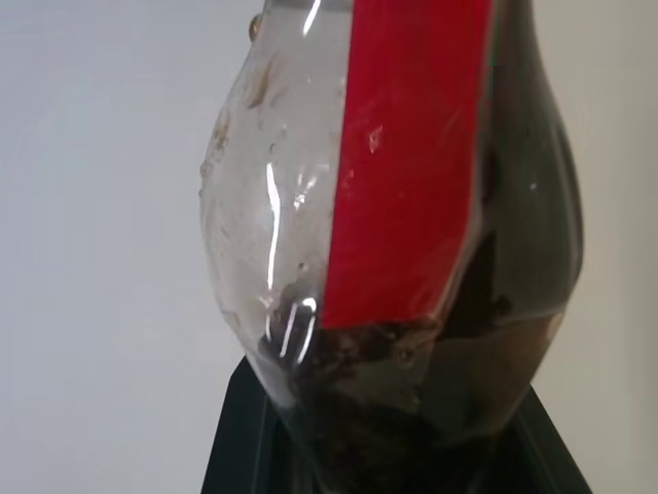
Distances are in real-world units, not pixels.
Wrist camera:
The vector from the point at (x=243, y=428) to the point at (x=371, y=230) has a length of 4 cm.
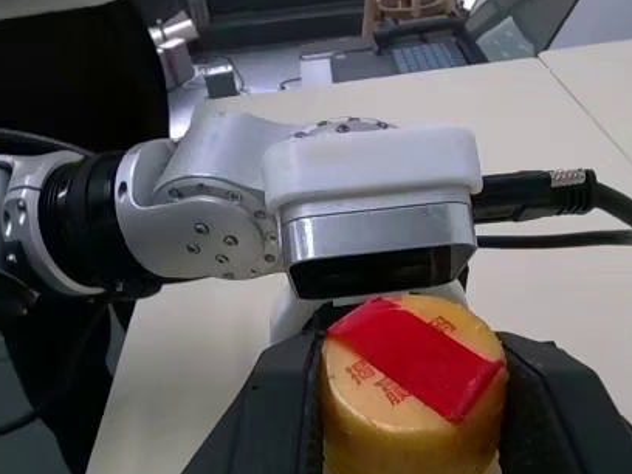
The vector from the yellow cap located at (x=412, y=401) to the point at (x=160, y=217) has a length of 17 cm.
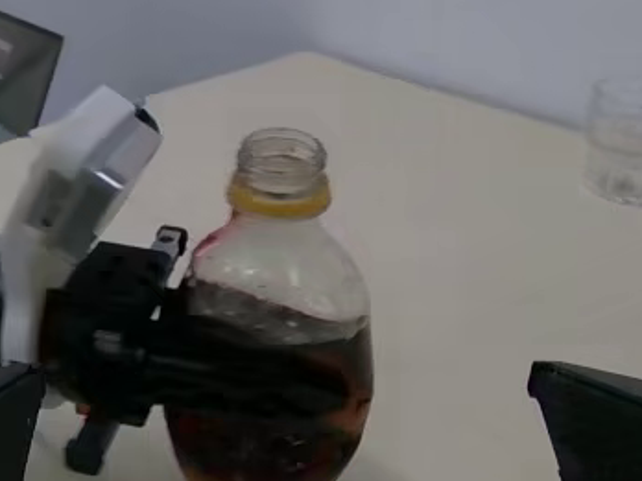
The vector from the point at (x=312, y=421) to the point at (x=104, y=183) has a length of 11 cm.
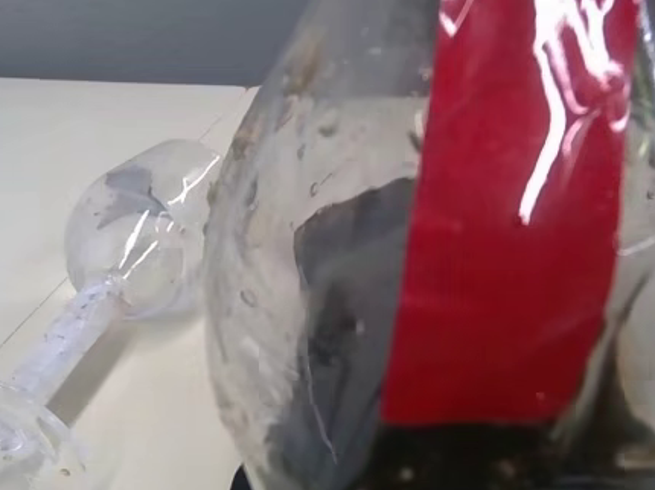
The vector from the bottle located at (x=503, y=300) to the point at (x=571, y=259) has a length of 1 cm.
